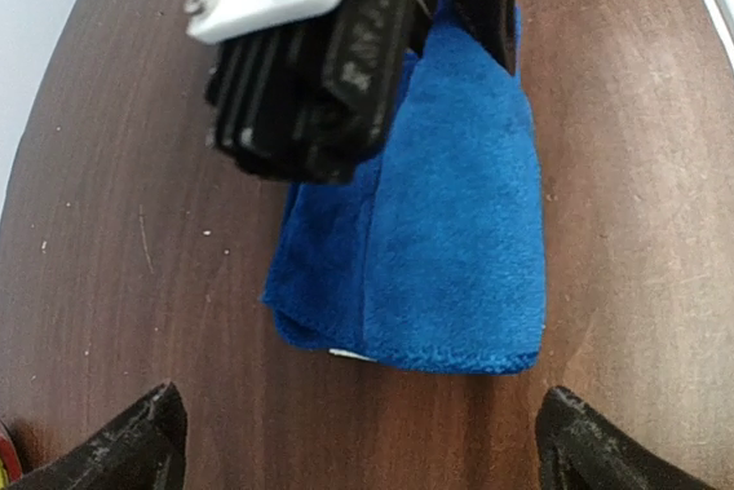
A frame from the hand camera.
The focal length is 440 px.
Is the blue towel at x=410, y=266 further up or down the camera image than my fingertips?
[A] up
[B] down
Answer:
[A]
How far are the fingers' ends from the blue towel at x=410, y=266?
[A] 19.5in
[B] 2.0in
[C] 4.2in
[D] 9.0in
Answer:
[B]
